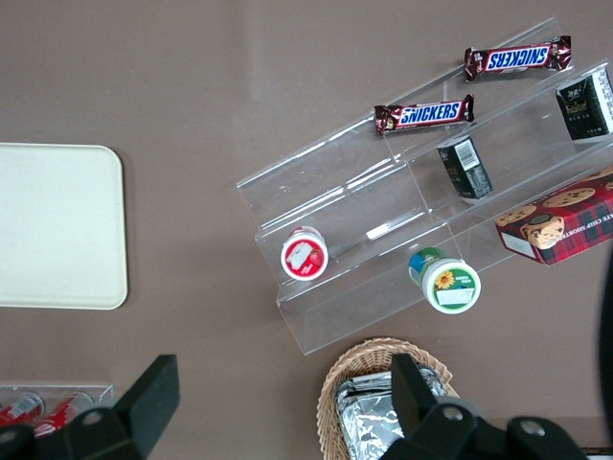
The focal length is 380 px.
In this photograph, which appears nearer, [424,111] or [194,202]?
[424,111]

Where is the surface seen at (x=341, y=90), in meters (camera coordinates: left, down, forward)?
(-0.042, -0.197, 0.547)

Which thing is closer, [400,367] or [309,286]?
[400,367]

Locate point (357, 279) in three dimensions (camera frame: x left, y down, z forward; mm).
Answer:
(-70, 81, 590)

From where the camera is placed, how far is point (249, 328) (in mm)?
611

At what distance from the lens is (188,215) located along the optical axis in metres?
0.582

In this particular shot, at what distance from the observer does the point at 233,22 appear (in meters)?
0.537

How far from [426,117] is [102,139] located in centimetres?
46.8

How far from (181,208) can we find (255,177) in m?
0.124

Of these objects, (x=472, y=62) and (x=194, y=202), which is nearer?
(x=472, y=62)

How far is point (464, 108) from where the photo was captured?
0.509m

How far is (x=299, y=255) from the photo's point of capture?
0.410 meters

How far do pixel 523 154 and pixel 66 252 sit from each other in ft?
2.318

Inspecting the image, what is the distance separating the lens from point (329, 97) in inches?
21.61

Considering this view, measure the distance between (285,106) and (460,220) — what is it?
0.964 ft

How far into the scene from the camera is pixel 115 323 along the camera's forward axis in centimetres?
61.6

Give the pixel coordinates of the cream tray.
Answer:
[57, 225]

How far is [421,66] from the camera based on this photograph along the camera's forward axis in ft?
1.770
